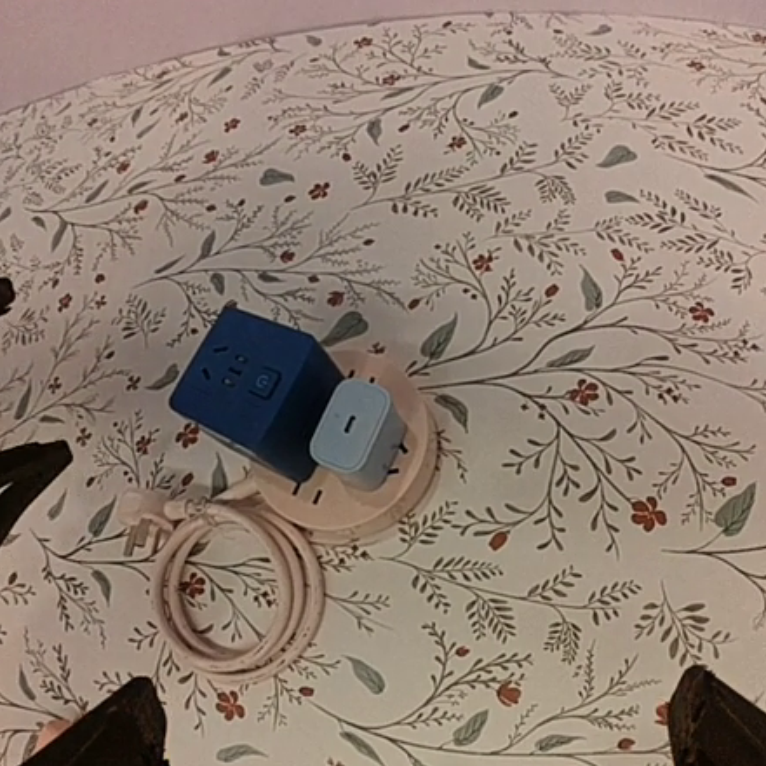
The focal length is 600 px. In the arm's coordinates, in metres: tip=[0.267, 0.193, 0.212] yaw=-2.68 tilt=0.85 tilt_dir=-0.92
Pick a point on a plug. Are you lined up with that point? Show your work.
Plug: at (359, 434)
Where the gripper would land if it went straight down: (499, 667)
Offset right in the picture ≈ -0.051 m
Offset up in the picture ≈ 0.105 m
Picture right, in the arm's axes = (cos(yaw), sin(yaw)) = (cos(-2.68), sin(-2.68)) = (-0.895, -0.445)
Picture up, in the arm's axes = (-sin(yaw), cos(yaw)) = (0.445, -0.895)
Move = offset right × picture right + offset up × picture up = -0.051 × (-0.895, -0.445) + 0.105 × (0.445, -0.895) = (0.092, -0.071) m
New position = tip + move = (0.267, 0.193) + (0.092, -0.071) = (0.359, 0.122) m
Length of the move = √(0.092² + (-0.071)²) = 0.116 m
Lined up (within 0.02 m)? 0.116 ≥ 0.02, so no
